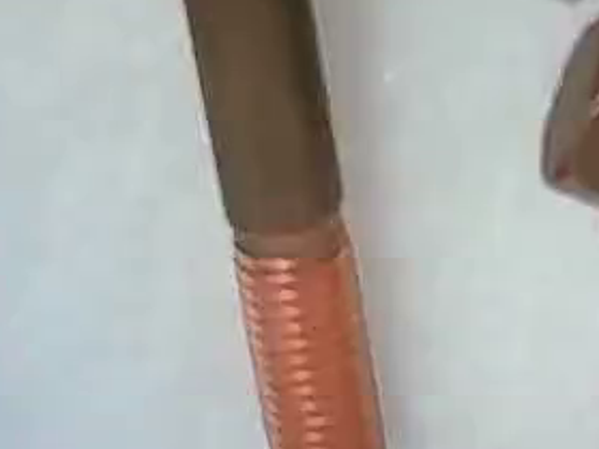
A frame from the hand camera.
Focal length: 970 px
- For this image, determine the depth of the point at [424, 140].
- 18.8 cm.
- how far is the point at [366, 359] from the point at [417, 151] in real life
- 4.2 cm.
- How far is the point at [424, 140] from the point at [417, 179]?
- 0.8 cm.
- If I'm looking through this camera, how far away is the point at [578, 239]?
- 18.4 cm.
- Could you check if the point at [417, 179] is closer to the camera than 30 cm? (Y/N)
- Y.
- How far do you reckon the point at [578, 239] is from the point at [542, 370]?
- 2.6 cm.
